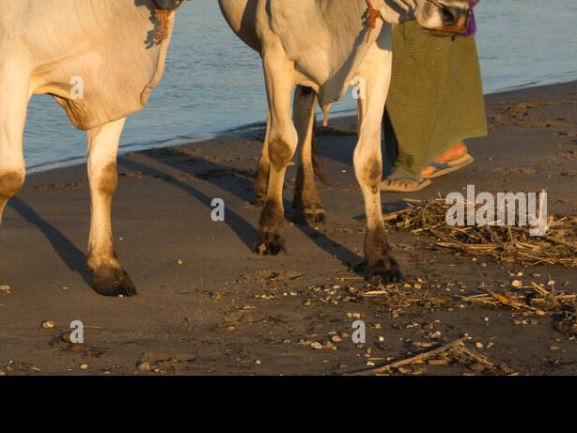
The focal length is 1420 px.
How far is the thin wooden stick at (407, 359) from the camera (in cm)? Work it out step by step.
Edges: (358, 374), (463, 341)
True size ~ 36.8 cm
Apparent size = sqrt((463 - 358)**2 + (374 - 341)**2) = 110 px
Distance = focal length * true size / apparent size = 1420 * 36.8 / 110 = 475.1 cm
